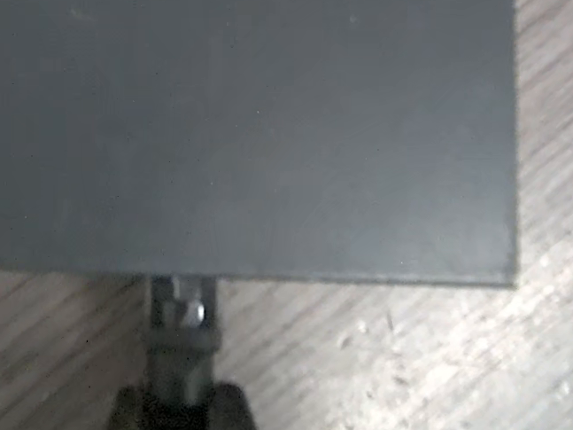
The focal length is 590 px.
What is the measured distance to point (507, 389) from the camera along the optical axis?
4.74 inches

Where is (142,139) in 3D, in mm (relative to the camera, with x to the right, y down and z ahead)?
(-20, -10, 82)

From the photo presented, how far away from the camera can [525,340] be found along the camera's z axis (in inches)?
4.74

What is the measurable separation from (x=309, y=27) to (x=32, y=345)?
66mm

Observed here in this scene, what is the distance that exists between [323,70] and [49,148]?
0.134ft

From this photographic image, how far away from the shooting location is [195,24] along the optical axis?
0.269 feet

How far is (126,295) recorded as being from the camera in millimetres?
102

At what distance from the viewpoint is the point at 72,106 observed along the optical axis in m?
0.079

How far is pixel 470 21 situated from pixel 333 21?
0.067 feet

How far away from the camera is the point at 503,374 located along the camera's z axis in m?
0.120

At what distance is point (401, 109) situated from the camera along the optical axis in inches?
3.54

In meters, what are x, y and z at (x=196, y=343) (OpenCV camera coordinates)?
(-0.014, 0.017, 0.090)

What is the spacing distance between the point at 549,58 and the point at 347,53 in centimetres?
4.9

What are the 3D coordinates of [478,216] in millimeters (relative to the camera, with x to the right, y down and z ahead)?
(26, -1, 93)

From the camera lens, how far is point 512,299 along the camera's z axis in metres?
0.119

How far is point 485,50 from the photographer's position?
92mm
